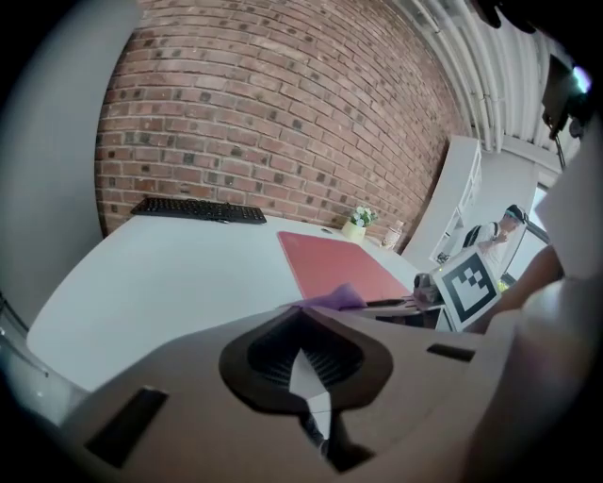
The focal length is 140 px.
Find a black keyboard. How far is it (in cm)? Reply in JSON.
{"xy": [210, 211], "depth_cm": 40.4}
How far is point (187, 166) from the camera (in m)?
0.411
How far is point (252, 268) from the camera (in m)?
0.286
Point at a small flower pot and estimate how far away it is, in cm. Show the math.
Location: (352, 232)
Endpoints: (342, 226), (363, 237)
Size in the image = √((363 - 342)² + (237 - 226)²) = 24 px
Physical size ≈ 11.9 cm
Depth = focal length · physical size / size in the image = 140 · 11.9 / 24 = 69.4 cm
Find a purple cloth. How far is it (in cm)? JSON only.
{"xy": [344, 297], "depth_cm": 18.3}
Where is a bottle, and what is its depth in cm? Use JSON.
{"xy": [390, 239], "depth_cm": 70.7}
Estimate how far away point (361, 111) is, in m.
0.521
